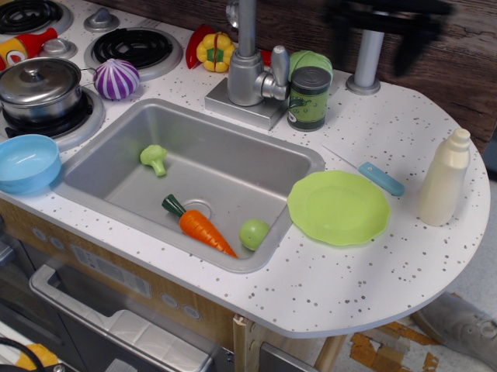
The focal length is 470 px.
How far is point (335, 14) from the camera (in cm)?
38.5
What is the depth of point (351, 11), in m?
0.39
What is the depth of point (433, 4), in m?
0.37
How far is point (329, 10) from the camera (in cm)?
38.5
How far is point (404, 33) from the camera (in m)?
0.39
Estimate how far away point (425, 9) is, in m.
0.37
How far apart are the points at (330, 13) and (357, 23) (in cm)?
2.4
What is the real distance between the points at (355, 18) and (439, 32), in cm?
6.9
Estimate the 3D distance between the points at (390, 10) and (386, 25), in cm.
2.2
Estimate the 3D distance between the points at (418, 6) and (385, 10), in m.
0.03
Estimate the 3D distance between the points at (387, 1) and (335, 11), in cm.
4.2
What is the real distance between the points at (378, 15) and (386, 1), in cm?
2.5
